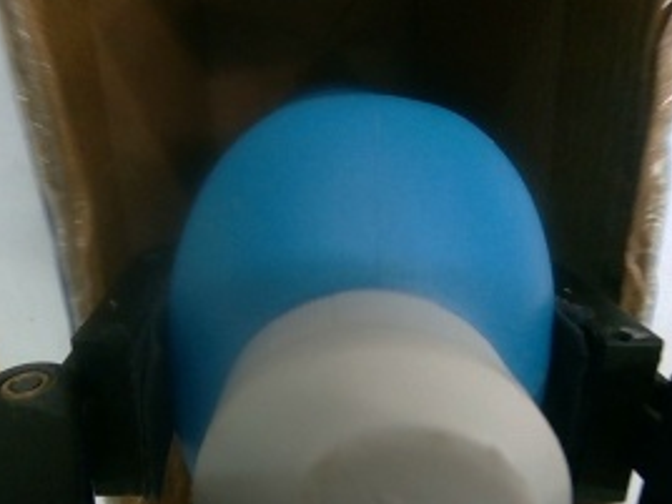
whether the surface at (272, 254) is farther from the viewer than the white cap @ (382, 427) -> Yes
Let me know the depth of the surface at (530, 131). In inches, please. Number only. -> 4.1
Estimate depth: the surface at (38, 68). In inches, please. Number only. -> 3.0
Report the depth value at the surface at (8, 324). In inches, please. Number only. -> 10.5
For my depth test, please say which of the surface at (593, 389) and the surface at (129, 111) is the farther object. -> surface at (129, 111)
